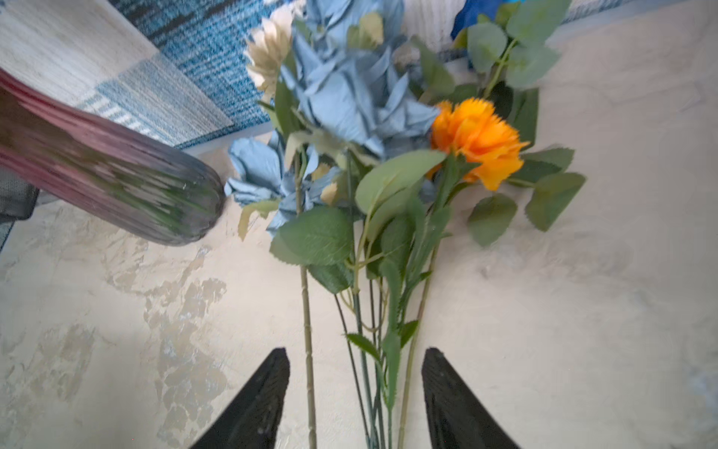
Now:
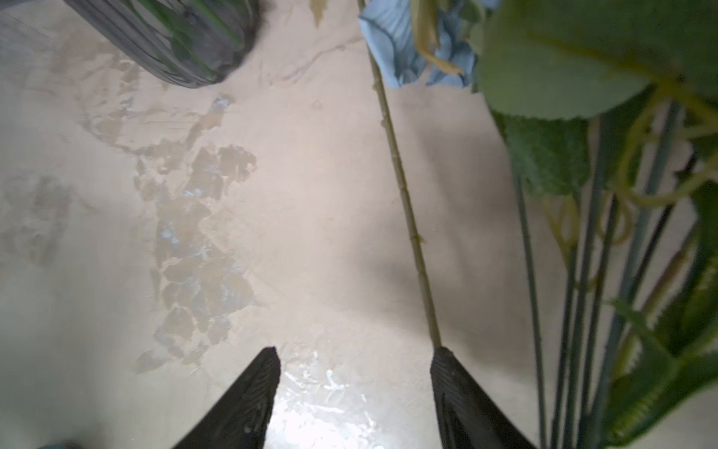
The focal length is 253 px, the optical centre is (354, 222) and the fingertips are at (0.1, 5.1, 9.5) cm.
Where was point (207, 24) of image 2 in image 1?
[191, 212]
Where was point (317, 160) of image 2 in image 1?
[262, 279]
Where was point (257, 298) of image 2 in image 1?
[229, 383]
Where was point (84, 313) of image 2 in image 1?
[101, 432]
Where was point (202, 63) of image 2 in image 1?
[189, 231]
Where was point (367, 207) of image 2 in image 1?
[292, 304]
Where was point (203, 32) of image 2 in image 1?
[187, 215]
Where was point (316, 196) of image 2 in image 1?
[263, 303]
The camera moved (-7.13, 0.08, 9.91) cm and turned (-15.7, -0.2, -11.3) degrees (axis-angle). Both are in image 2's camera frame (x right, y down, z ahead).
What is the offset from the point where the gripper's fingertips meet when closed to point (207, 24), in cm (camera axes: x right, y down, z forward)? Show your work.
In image 1: (191, 212)
Lens distortion: small, but non-square pixels can throw off triangulation
Depth ≈ 16.9 cm
Right of the camera ≈ -9.9 cm
Down from the camera ≈ -12.3 cm
From the fingertips = (right, down, depth) - fingertips = (-9.9, -12.3, 16.9) - (0.1, 5.1, 9.5) = (-10.0, -17.4, 7.4) cm
Between the fingers? no
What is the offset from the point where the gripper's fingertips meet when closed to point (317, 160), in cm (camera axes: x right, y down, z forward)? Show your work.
In image 1: (262, 279)
Lens distortion: small
With the camera's turn undone = (262, 279) rotated by (15.7, 0.2, 11.3) degrees = (262, 190)
Shift in x = 262 - 317 = -55 px
Pixels from centre = 262 - 354 = -92 px
Depth = (focal length * move right - pixels from centre * move ahead) / shift = (253 * (-7.13) - (-92) * 9.91) / (-55) = (-1803.89 - (-911.72)) / (-55) = -892.17 / (-55) = 16.2 cm
Right of the camera ≈ -2.4 cm
Down from the camera ≈ -3.7 cm
From the fingertips = (right, down, depth) - fingertips = (-2.4, -3.7, 16.2) - (0.1, 5.1, 9.5) = (-2.5, -8.8, 6.7) cm
Between the fingers? no
